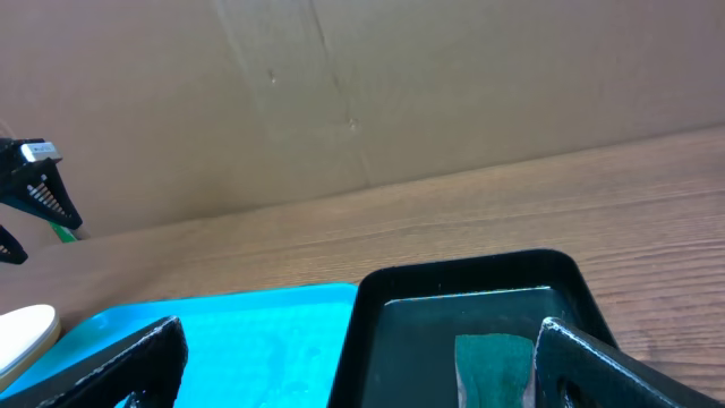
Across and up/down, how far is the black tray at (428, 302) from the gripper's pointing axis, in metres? 0.07 m to the right, 0.17 m down
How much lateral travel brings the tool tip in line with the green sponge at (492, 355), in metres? 0.09 m to the right
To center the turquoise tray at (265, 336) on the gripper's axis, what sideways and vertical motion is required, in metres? 0.10 m to the left, 0.22 m down
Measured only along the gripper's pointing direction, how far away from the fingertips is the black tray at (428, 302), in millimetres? 214 mm
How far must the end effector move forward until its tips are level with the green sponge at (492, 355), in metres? 0.12 m
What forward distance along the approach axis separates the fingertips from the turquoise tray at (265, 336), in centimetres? 22 cm
